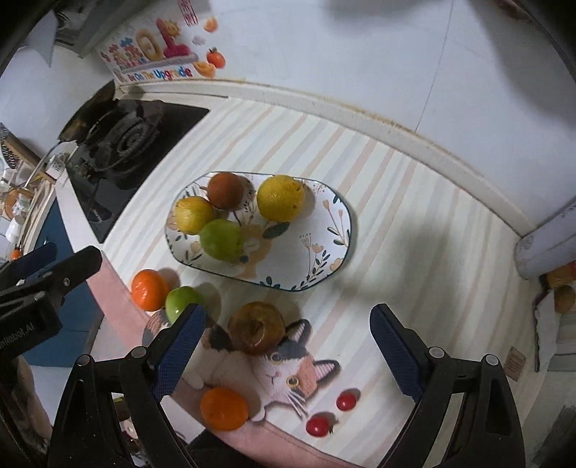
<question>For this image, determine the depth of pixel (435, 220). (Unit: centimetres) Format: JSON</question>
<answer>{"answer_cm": 28.8}</answer>
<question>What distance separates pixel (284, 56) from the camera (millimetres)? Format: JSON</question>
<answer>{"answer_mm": 290}</answer>
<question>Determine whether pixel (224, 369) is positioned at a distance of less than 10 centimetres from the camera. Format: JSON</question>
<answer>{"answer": false}</answer>
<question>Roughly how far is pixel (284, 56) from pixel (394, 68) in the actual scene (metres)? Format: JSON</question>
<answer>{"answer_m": 0.195}</answer>
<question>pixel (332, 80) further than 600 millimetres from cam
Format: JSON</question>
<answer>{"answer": false}</answer>
